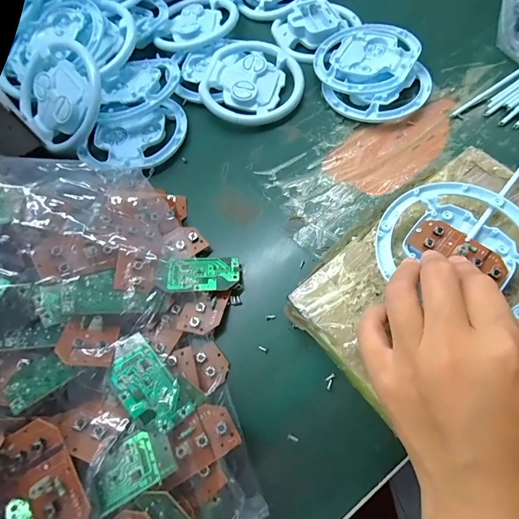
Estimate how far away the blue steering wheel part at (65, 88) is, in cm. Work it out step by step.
Edges: (60, 37), (60, 153)
Physical size: about 11.1 cm
Apparent size = 153 - 37 = 116 px
Focal length: about 330 px
Distance = focal length * physical size / apparent size = 330 * 11.1 / 116 = 31.6 cm
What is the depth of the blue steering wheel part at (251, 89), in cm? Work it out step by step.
Edges: (199, 84), (304, 84)
Physical size: about 10.8 cm
Apparent size = 304 - 199 = 105 px
Distance = focal length * physical size / apparent size = 330 * 10.8 / 105 = 33.9 cm
